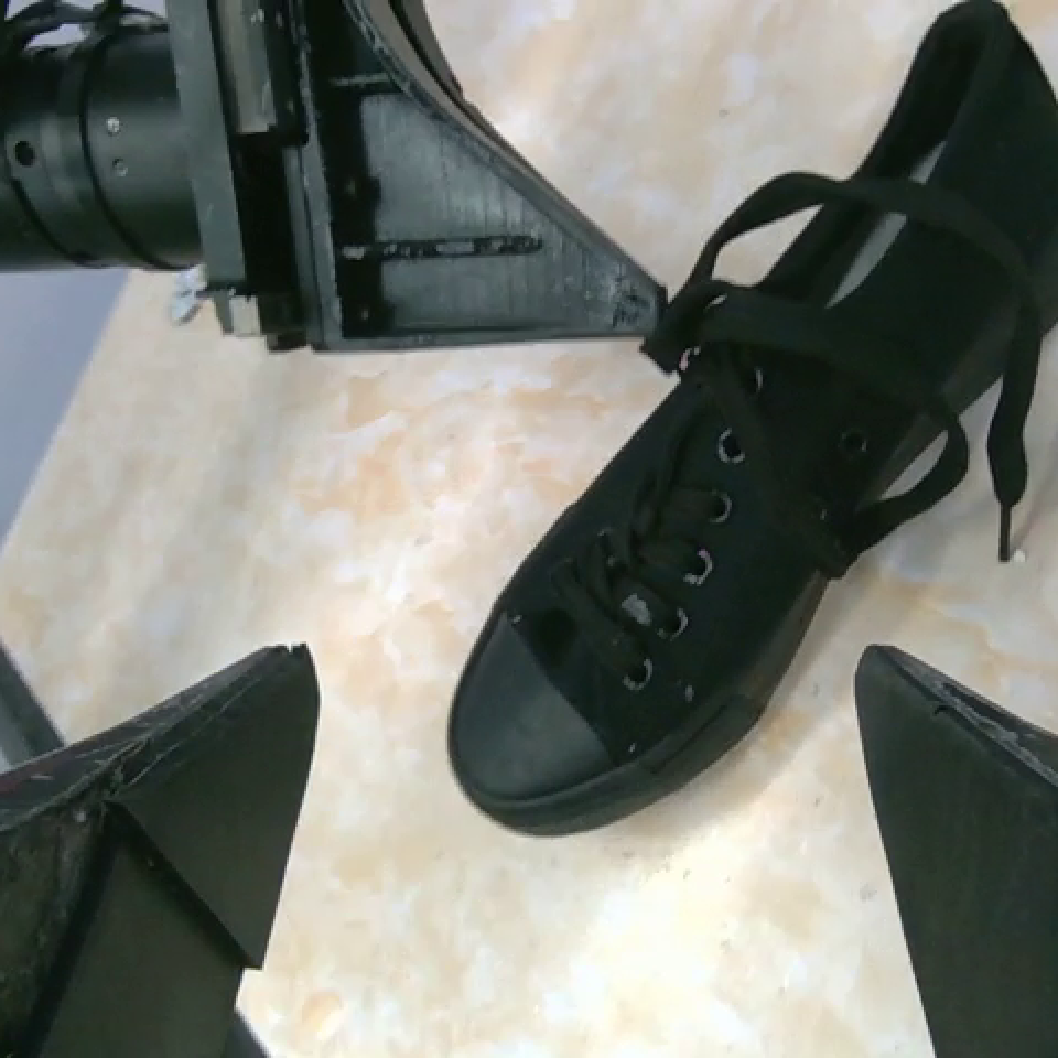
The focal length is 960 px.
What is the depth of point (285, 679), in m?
0.136
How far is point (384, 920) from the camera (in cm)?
34.7
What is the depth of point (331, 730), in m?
0.393
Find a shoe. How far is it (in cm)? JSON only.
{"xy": [834, 358], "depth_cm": 22.0}
